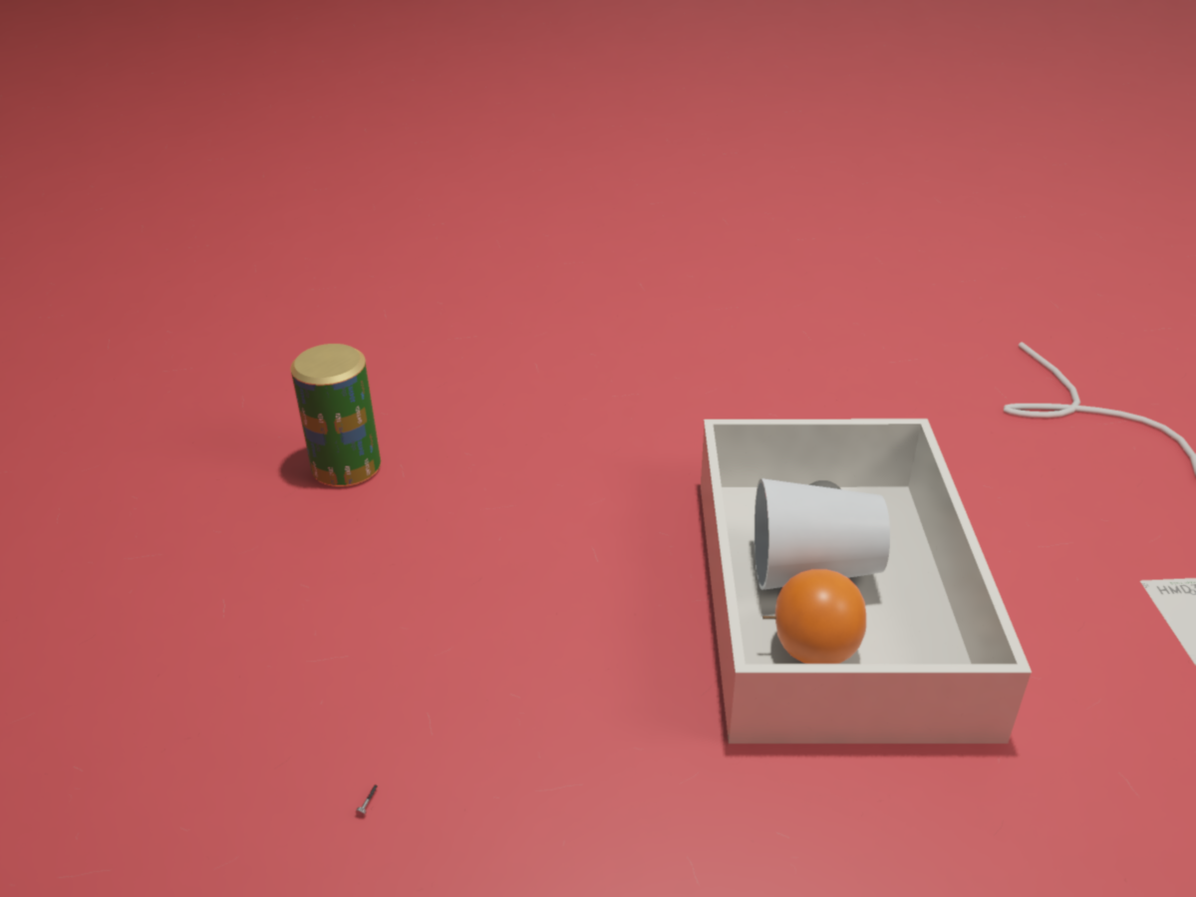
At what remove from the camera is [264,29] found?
7.437ft

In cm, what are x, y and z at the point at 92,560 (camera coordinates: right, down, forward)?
(-44.0, 9.7, 95.1)

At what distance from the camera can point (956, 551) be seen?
0.88m

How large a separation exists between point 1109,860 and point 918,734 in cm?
14.0

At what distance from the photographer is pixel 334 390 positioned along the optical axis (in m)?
0.96

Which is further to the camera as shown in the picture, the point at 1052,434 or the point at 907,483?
the point at 1052,434

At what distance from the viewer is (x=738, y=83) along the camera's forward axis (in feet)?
6.45

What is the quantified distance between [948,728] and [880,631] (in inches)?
4.39

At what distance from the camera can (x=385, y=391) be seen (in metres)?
1.16

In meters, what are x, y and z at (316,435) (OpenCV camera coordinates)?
(-0.256, -0.012, 0.994)

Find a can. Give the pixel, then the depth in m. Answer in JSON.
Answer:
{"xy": [336, 414], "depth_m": 0.978}

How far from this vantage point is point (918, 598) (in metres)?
0.90

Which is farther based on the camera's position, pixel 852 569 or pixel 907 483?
pixel 907 483

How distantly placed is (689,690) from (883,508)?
0.700ft

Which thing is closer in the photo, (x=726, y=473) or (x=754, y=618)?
(x=754, y=618)

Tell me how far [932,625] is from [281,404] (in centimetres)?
68.3

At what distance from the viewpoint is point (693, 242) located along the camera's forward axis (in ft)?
4.74

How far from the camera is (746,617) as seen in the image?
885 millimetres
